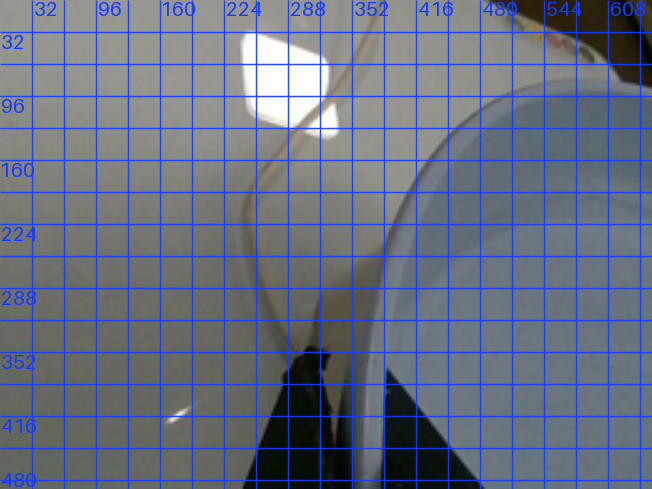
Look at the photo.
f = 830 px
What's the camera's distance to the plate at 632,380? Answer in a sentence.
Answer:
From the lens, the plate at 632,380 is about 16.2 cm away.
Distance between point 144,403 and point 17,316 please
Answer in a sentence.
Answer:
The 3D distance between point 144,403 and point 17,316 comes to 7.5 cm.
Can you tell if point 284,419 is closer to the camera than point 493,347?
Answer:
yes
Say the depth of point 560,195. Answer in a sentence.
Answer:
The image puts point 560,195 at a depth of 16.1 cm.
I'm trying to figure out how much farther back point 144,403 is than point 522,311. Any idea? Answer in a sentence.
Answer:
Seen from the camera, point 144,403 lies further off than point 522,311 by about 25.7 cm.
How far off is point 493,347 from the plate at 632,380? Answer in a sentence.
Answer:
Taking depth into account, the plate at 632,380 and point 493,347 are 3.6 cm apart.
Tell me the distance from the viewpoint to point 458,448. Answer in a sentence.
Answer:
Point 458,448 lies at roughly 12.7 cm from the camera.
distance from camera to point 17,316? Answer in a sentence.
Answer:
Relative to the camera, point 17,316 sits at a depth of 39.0 cm.
